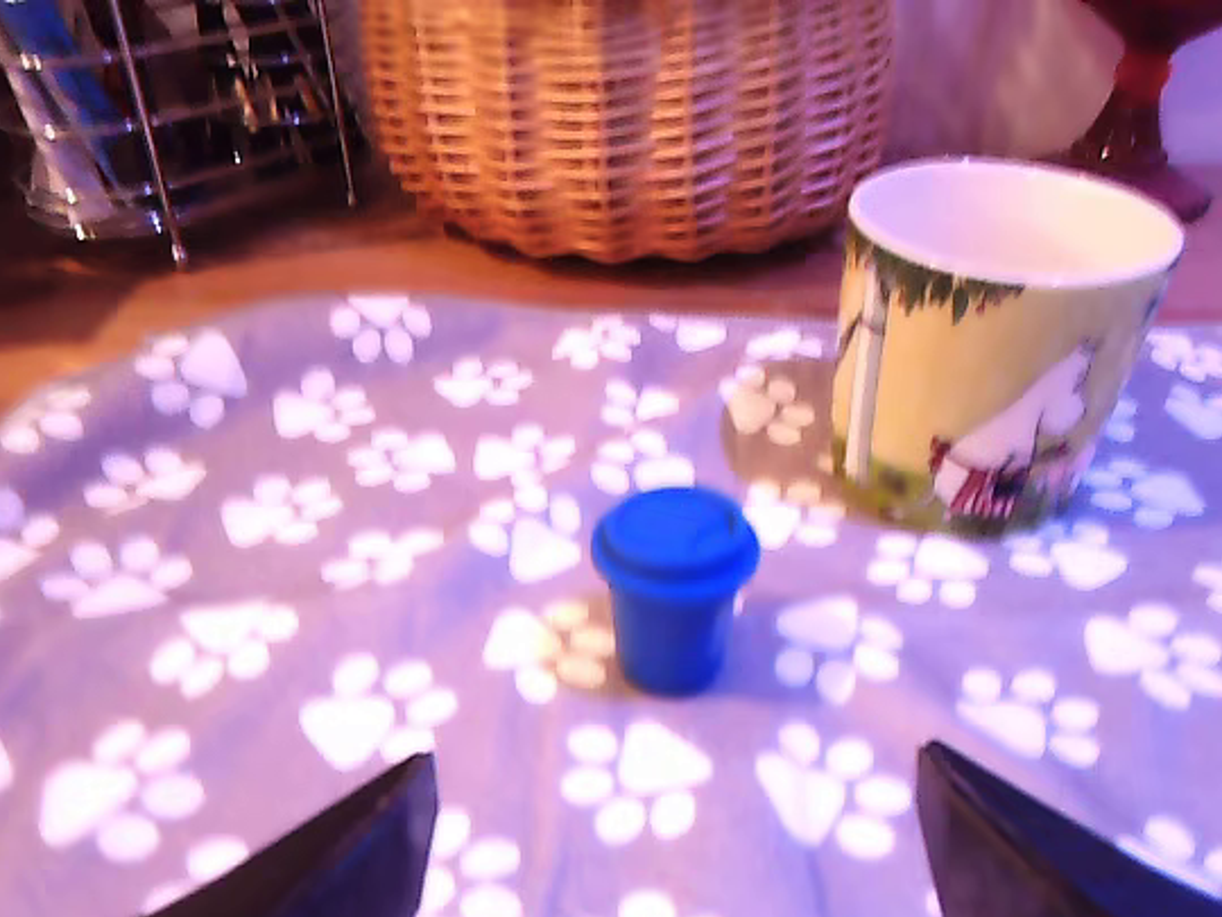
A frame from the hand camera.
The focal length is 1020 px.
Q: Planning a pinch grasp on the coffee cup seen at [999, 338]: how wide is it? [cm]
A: Around 7.1 cm across.
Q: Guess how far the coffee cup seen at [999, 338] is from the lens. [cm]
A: I'd say 24.1 cm.
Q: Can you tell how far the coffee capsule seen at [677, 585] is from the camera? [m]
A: The camera is 0.208 m from the coffee capsule seen at [677, 585].
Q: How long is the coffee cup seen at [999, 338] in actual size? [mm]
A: Maybe 107 mm.
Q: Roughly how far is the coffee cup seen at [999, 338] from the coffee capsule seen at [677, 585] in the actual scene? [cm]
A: Roughly 10.1 cm.
